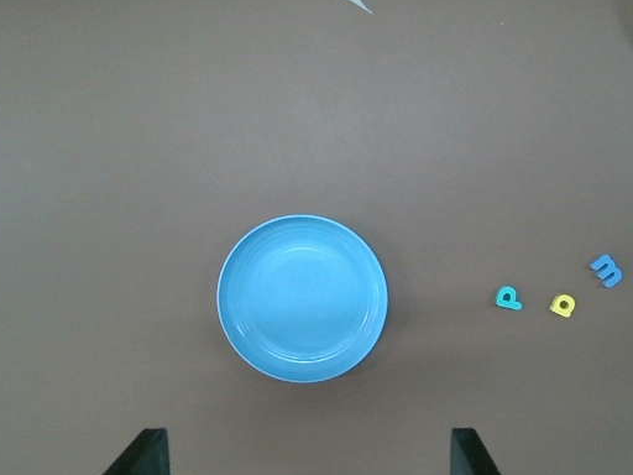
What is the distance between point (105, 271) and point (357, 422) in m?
0.360

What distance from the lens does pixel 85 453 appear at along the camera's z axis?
0.607m

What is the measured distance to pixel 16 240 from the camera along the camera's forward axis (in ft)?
1.959

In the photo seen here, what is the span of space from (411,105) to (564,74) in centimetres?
18.0

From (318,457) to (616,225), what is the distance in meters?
0.459

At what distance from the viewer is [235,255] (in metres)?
0.560

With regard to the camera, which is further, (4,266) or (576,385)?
(4,266)

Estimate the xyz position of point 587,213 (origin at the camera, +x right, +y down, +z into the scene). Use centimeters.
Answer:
(32.2, -2.9, 55.1)

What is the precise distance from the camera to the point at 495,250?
0.561 metres

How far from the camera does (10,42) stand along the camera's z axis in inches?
22.96

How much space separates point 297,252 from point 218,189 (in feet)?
0.394

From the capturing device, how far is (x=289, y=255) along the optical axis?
57.1 centimetres

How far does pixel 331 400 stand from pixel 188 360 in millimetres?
183

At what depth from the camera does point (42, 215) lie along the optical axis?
0.593 meters

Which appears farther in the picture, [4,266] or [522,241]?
[4,266]

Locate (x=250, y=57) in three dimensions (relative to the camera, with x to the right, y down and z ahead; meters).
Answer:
(-0.076, -0.208, 0.567)

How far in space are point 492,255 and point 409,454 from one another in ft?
0.878

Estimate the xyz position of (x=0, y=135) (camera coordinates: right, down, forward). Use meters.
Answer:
(-0.375, -0.120, 0.591)

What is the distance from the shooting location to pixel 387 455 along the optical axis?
1.911 ft

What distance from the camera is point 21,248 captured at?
597mm
